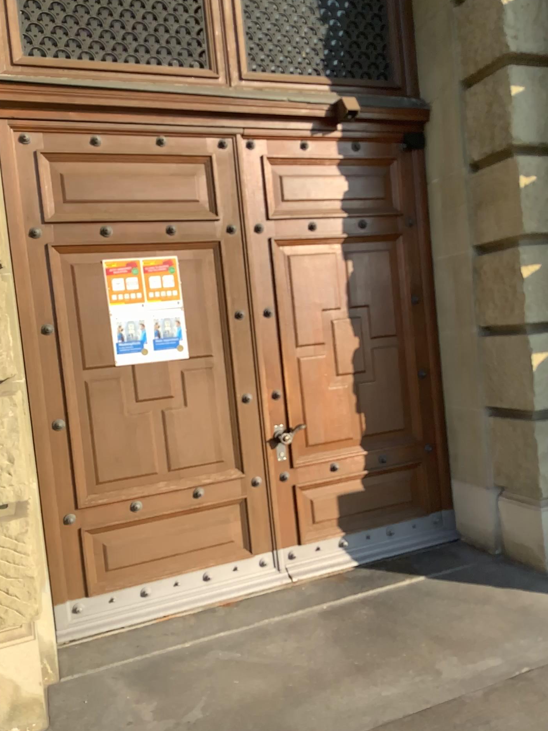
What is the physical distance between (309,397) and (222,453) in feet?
2.18

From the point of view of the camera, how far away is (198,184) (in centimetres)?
365

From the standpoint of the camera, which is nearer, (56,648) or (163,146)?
(56,648)

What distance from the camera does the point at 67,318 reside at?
11.1 feet

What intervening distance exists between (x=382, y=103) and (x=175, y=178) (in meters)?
1.47

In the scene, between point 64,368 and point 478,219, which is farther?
point 478,219

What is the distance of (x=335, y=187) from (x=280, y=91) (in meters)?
0.67

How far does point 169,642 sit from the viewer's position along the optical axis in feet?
10.6

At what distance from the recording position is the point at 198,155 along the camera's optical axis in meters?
3.63

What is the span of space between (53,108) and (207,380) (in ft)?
5.60

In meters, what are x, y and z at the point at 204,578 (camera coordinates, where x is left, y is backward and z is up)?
(0.42, -3.71, -1.28)

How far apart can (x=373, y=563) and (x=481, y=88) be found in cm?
302

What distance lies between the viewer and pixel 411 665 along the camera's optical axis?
2803 mm

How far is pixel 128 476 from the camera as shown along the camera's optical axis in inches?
139

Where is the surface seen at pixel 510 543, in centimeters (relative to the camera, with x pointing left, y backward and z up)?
(-149, -388, -112)

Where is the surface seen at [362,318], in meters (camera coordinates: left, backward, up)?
(-0.58, -4.06, 0.31)

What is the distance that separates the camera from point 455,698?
8.33 feet

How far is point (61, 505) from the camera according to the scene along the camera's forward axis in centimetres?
339

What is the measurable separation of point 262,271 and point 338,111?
113 cm

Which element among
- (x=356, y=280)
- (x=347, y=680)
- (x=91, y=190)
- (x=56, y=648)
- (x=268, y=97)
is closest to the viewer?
(x=347, y=680)

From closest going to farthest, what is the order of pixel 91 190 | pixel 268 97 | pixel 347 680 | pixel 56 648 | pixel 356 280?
pixel 347 680 < pixel 56 648 < pixel 91 190 < pixel 268 97 < pixel 356 280

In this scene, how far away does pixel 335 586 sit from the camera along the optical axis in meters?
3.70

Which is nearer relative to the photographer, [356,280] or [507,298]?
[507,298]
